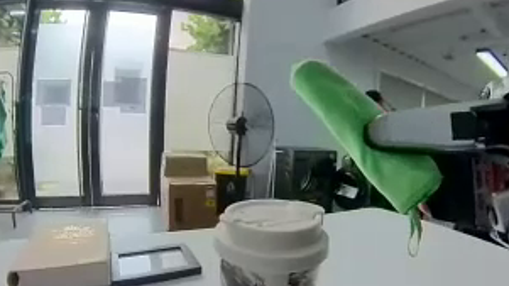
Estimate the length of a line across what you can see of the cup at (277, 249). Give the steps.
Actual size ≈ 7.8 cm
Endpoints: (219, 252), (327, 247)
Size in the image = sqrt((327 - 219)^2 + (252 - 247)^2) = 108 px
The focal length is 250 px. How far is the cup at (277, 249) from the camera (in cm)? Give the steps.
Depth = focal length * actual size / size in the image = 250 * 7.8 / 108 = 18.1 cm
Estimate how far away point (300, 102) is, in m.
3.405
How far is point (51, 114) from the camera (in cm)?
232.7
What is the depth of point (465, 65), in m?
3.786
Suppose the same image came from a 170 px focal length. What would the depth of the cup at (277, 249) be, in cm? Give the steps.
Depth = focal length * actual size / size in the image = 170 * 7.8 / 108 = 12.3 cm
